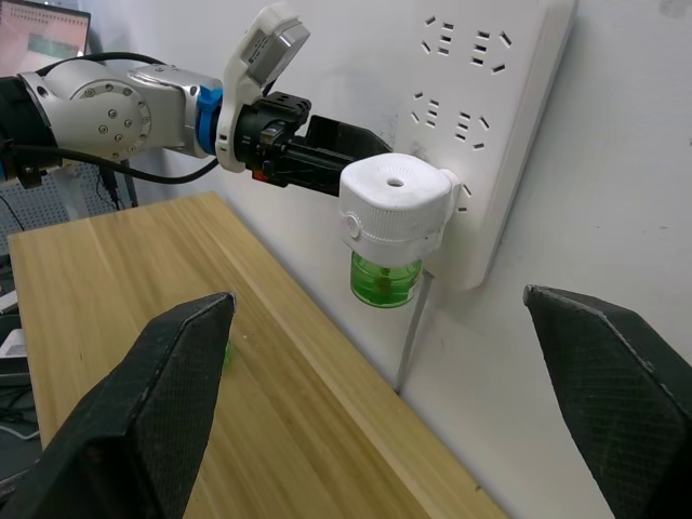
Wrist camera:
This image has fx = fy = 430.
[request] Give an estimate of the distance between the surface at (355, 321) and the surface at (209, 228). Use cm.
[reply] 27.1 cm
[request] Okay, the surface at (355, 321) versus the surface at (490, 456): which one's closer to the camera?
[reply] The surface at (490, 456)
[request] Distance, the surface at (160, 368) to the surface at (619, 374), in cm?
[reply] 7.5 cm
